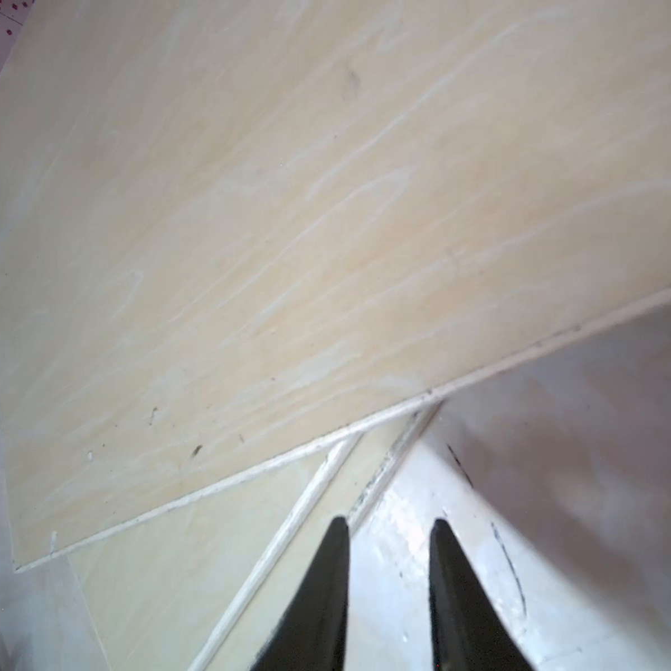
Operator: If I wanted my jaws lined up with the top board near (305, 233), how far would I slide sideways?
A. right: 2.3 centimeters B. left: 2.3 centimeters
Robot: B
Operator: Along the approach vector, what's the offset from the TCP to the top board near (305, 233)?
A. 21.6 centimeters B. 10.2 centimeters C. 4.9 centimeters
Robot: C
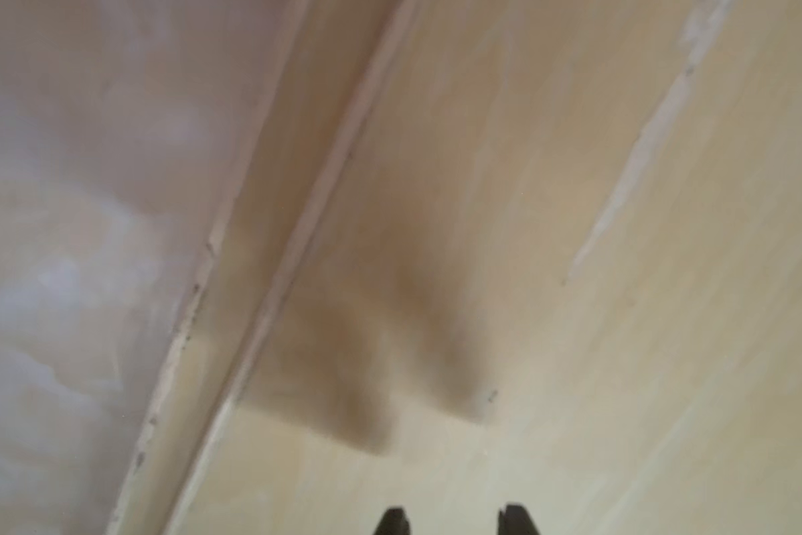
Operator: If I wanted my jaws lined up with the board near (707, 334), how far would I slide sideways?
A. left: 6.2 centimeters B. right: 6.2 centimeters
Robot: B
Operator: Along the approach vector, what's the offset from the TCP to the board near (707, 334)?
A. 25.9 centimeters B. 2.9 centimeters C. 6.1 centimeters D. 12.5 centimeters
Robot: B
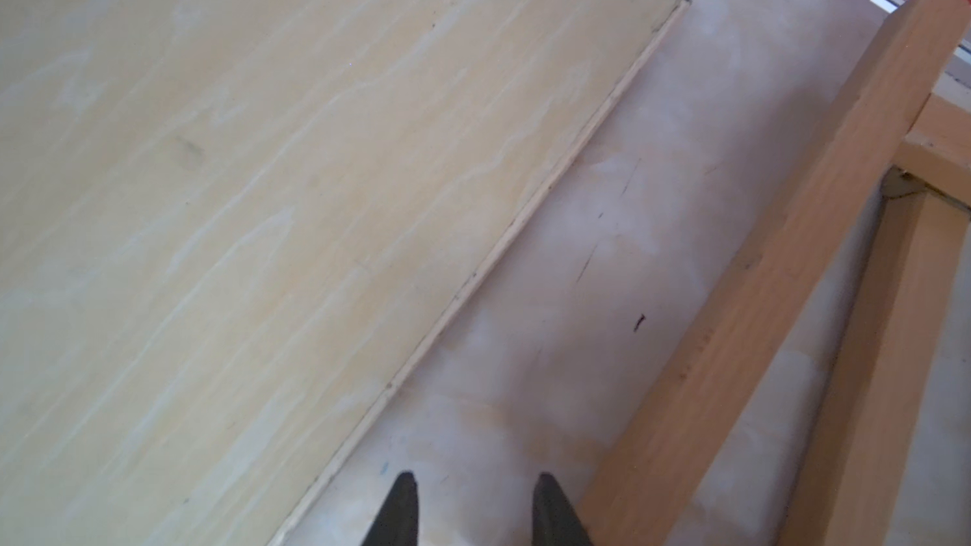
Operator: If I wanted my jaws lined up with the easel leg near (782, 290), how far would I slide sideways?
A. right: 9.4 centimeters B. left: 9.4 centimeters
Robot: A
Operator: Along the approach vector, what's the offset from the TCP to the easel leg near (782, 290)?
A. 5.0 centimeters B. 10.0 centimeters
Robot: A
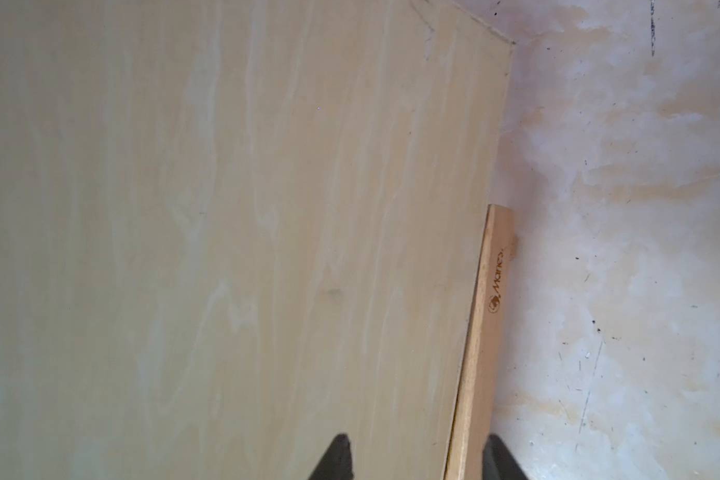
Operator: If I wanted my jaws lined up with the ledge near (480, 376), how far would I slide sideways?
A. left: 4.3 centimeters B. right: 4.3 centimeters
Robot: B
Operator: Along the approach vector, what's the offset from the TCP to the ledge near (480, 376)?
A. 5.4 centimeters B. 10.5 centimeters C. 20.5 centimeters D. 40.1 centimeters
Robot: B
